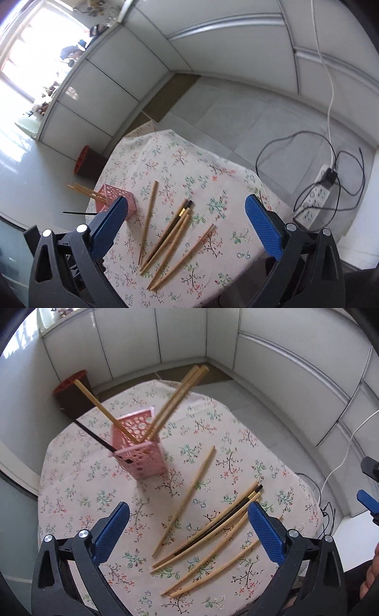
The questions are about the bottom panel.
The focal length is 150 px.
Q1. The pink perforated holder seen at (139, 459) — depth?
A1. 21.3 centimetres.

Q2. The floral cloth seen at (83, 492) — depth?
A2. 25.3 centimetres.

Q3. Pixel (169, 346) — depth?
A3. 84.8 centimetres.

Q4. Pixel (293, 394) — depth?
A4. 51.4 centimetres.

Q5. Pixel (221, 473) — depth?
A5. 27.3 centimetres.

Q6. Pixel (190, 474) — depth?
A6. 27.3 centimetres.

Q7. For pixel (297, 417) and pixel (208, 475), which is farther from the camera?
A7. Pixel (297, 417).

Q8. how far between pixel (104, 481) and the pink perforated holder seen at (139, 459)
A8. 12.5 centimetres.

